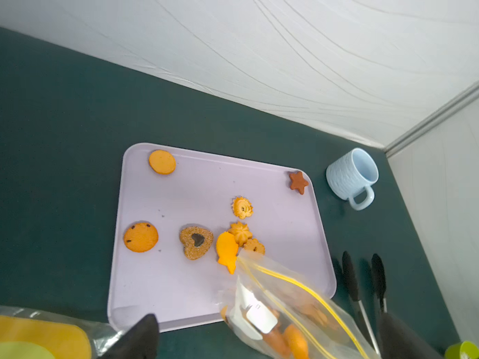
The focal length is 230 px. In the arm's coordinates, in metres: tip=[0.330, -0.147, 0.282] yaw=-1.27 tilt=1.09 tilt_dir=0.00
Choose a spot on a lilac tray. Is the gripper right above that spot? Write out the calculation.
Lilac tray: pixel (174, 285)
Spot straight below the gripper: (166, 341)
Gap right in the picture ~ -0.002 m
Gap up in the picture ~ 0.064 m
Picture right, in the arm's axes = (cos(yaw), sin(yaw)) = (cos(-1.27), sin(-1.27)) = (0.296, -0.955)
Picture up, in the arm's axes = (-sin(yaw), cos(yaw)) = (0.955, 0.296)
Move = gap right * picture right + gap up * picture up = -0.002 * (0.296, -0.955) + 0.064 * (0.955, 0.296) = (0.061, 0.021) m
Goal = tip + move = (0.330, -0.147) + (0.061, 0.021) = (0.391, -0.126) m
Distance to move = sqrt(0.061**2 + 0.021**2) = 0.065 m
Lined up (within 0.02 m)? 0.065 >= 0.02, so no
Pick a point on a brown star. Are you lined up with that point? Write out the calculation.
Brown star: pixel (298, 182)
Spot straight below the gripper: (166, 341)
Gap right in the picture ~ 0.214 m
Gap up in the picture ~ 0.287 m
Picture right, in the arm's axes = (cos(yaw), sin(yaw)) = (cos(-1.27), sin(-1.27)) = (0.296, -0.955)
Picture up, in the arm's axes = (-sin(yaw), cos(yaw)) = (0.955, 0.296)
Move = gap right * picture right + gap up * picture up = 0.214 * (0.296, -0.955) + 0.287 * (0.955, 0.296) = (0.337, -0.119) m
Goal = tip + move = (0.330, -0.147) + (0.337, -0.119) = (0.667, -0.266) m
Distance to move = sqrt(0.337**2 + (-0.119)**2) = 0.357 m
Lined up (within 0.02 m)? 0.357 >= 0.02, so no
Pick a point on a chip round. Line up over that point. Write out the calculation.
Chip round: pixel (140, 237)
Spot straight below the gripper: (166, 341)
Gap right in the picture ~ -0.060 m
Gap up in the picture ~ 0.117 m
Picture right, in the arm's axes = (cos(yaw), sin(yaw)) = (cos(-1.27), sin(-1.27)) = (0.296, -0.955)
Picture up, in the arm's axes = (-sin(yaw), cos(yaw)) = (0.955, 0.296)
Move = gap right * picture right + gap up * picture up = -0.060 * (0.296, -0.955) + 0.117 * (0.955, 0.296) = (0.094, 0.092) m
Goal = tip + move = (0.330, -0.147) + (0.094, 0.092) = (0.424, -0.055) m
Distance to move = sqrt(0.094**2 + 0.092**2) = 0.132 m
Lined up before the move (within 0.02 m)? 0.132 >= 0.02, so no
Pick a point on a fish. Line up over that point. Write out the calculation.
Fish: pixel (226, 251)
Spot straight below the gripper: (166, 341)
Gap right in the picture ~ 0.064 m
Gap up in the picture ~ 0.117 m
Picture right, in the arm's axes = (cos(yaw), sin(yaw)) = (cos(-1.27), sin(-1.27)) = (0.296, -0.955)
Picture up, in the arm's axes = (-sin(yaw), cos(yaw)) = (0.955, 0.296)
Move = gap right * picture right + gap up * picture up = 0.064 * (0.296, -0.955) + 0.117 * (0.955, 0.296) = (0.131, -0.026) m
Goal = tip + move = (0.330, -0.147) + (0.131, -0.026) = (0.461, -0.173) m
Distance to move = sqrt(0.131**2 + (-0.026)**2) = 0.134 m
Lined up before the move (within 0.02 m)? 0.134 >= 0.02, so no
